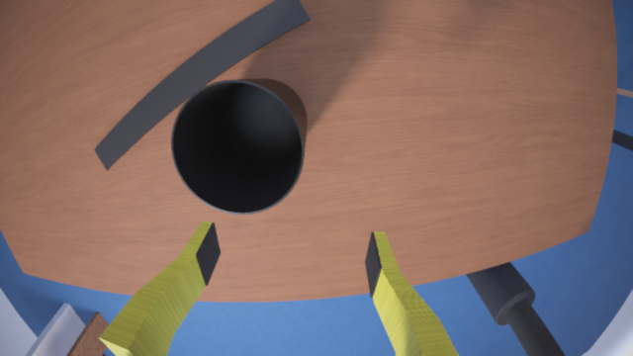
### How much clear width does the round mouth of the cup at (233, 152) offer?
roughly 80 millimeters

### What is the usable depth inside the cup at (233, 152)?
roughly 99 millimeters

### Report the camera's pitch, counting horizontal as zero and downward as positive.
roughly 68 degrees

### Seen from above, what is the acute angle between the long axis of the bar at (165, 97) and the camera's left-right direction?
roughly 29 degrees

